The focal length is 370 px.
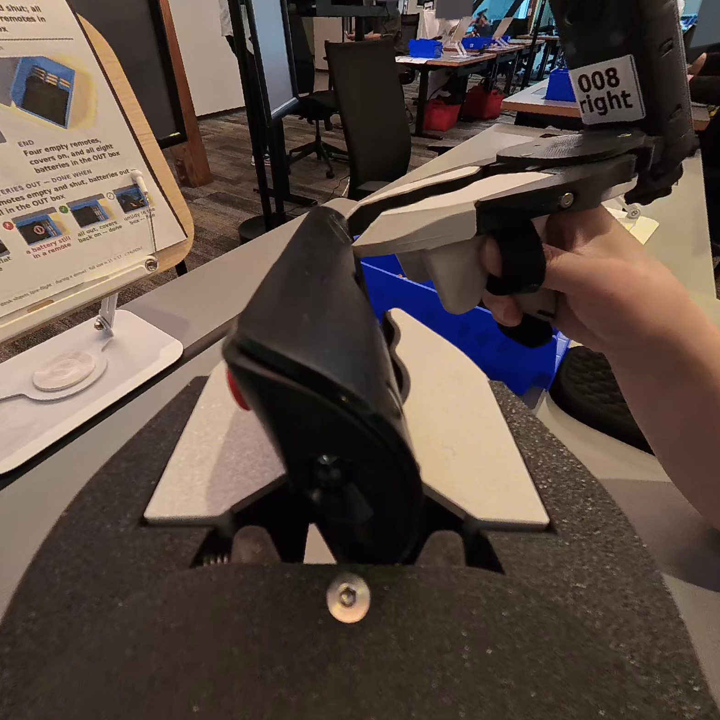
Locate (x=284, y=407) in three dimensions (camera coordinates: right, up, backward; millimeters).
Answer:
(-9, -6, -46)

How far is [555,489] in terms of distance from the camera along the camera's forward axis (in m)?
0.071

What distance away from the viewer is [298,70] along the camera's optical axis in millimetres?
2684

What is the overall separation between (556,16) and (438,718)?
0.258 metres

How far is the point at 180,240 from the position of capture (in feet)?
1.294

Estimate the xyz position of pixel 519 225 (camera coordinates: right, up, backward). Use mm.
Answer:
(72, 62, -167)

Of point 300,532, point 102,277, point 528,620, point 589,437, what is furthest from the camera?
point 589,437

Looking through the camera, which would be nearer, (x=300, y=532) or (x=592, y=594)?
(x=592, y=594)

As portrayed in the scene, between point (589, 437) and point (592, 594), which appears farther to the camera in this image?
point (589, 437)

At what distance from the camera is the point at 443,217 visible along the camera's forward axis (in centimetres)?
15.6

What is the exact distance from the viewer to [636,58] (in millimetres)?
158

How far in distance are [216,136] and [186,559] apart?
4942mm

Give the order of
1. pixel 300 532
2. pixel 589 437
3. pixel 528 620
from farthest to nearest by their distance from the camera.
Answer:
pixel 589 437
pixel 300 532
pixel 528 620

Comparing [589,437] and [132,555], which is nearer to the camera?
[132,555]

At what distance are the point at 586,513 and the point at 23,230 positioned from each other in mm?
416

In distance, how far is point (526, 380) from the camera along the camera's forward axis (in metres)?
0.419

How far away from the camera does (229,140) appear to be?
3.837 meters

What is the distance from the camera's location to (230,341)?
0.045m

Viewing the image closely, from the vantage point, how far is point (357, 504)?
0.057 m

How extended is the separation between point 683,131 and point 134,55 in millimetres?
964

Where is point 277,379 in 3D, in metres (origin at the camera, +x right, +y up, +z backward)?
(-0.010, -0.002, -0.044)

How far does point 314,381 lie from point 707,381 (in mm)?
257

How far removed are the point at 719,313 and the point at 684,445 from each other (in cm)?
49.3
